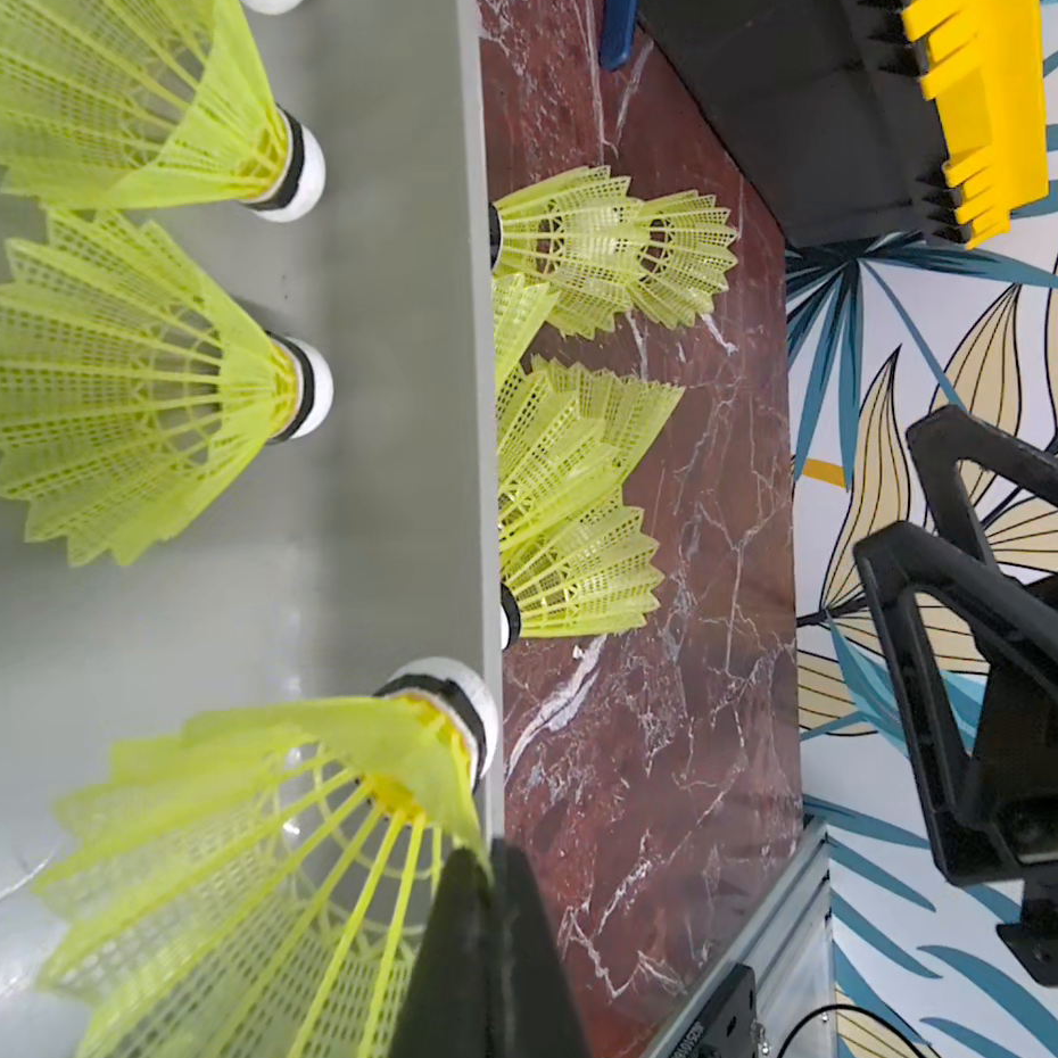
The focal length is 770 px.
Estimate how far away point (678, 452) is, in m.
0.458
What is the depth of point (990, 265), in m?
0.611
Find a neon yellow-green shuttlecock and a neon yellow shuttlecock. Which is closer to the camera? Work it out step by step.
Neon yellow-green shuttlecock: at (685, 226), depth ≈ 36.2 cm
Neon yellow shuttlecock: at (139, 382), depth ≈ 17.7 cm
Comparison: 17.7 < 36.2
Closer to the camera: neon yellow shuttlecock
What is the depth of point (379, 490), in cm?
21.3
